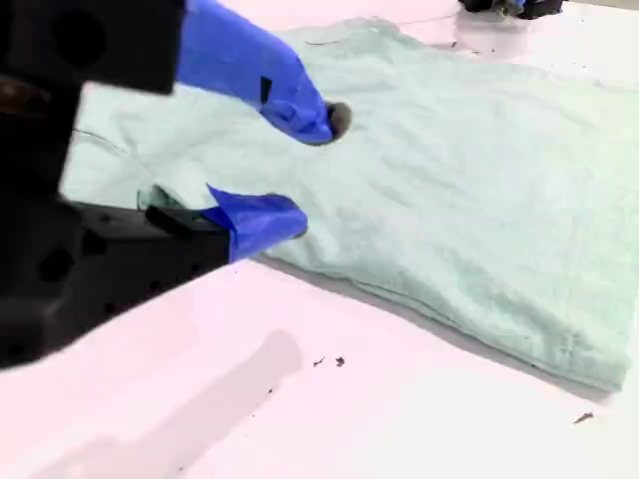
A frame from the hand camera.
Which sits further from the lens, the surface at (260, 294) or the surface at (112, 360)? The surface at (260, 294)
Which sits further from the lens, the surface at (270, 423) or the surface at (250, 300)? The surface at (250, 300)
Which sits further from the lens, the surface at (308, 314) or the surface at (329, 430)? The surface at (308, 314)
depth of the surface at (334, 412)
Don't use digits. Fourteen centimetres
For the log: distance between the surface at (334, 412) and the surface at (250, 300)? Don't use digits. Five centimetres
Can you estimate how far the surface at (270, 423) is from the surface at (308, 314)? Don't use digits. Four centimetres
